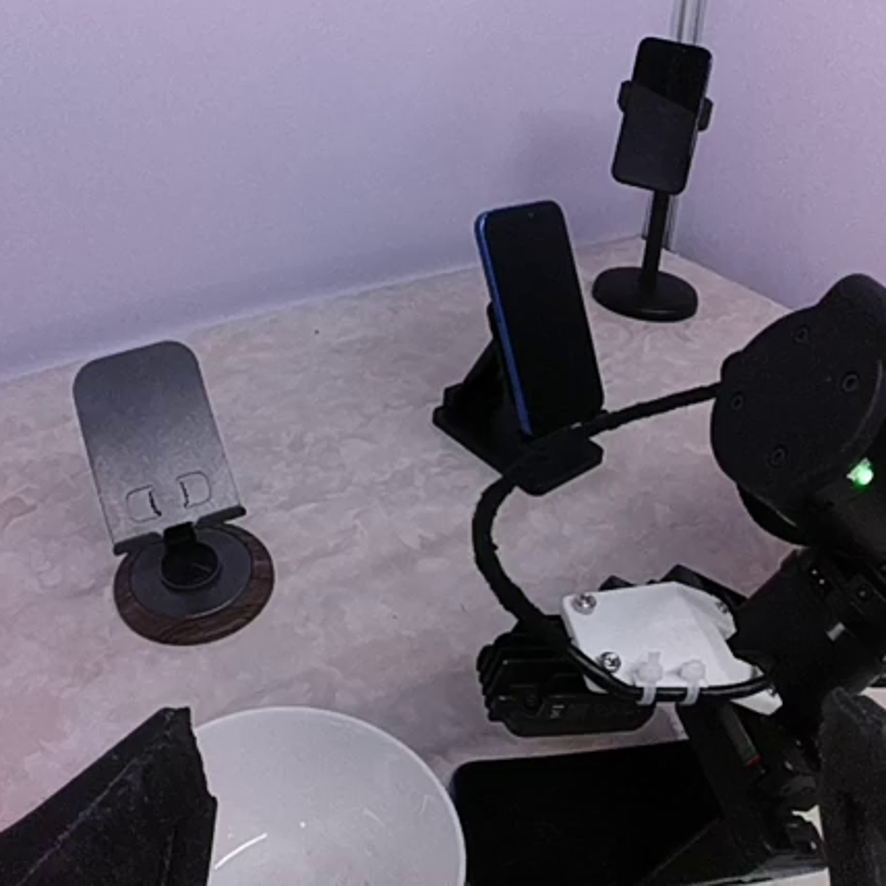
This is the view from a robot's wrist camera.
Comparing the black stand at <475, 410> and the bowl, the more distant object is the black stand.
The longest measurement of the phone at <545, 336> is around 6 inches.
